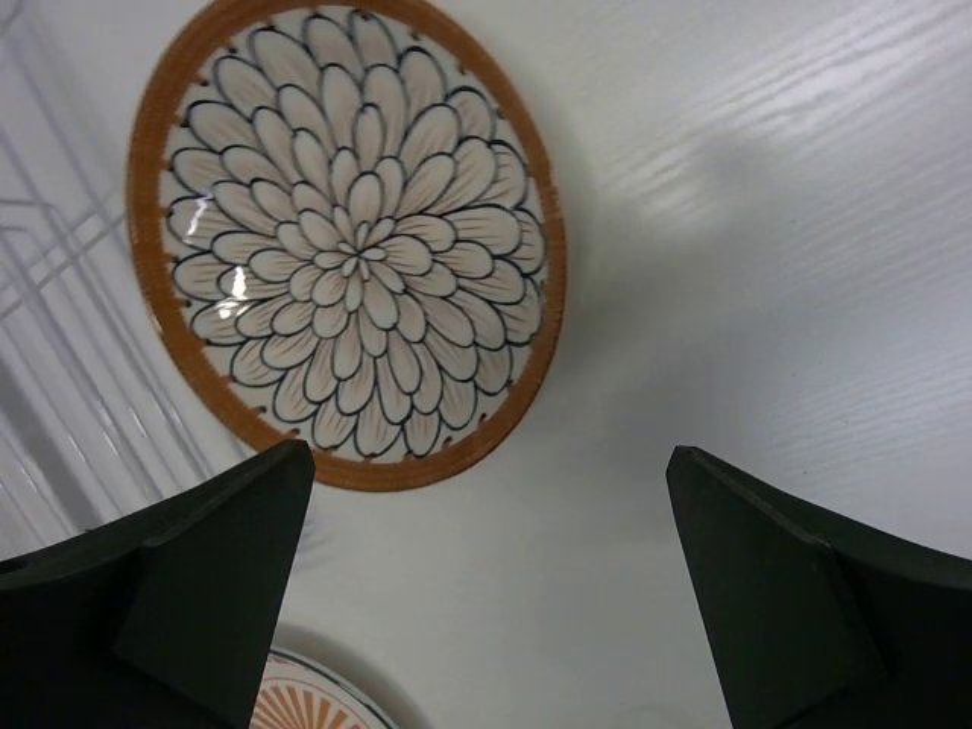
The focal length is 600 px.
The remaining forward travel before the fingers are even with the plate at (345,224) is 0.142 meters.
With respect to the gripper tips, the lateral displacement of the plate at (345,224) is 0.063 meters left.
The left/right displacement of the dish rack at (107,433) relative to the tool tip is 0.239 meters left.
Depth-wise, along the approach, the dish rack lies in front of the fingers by 0.134 meters.
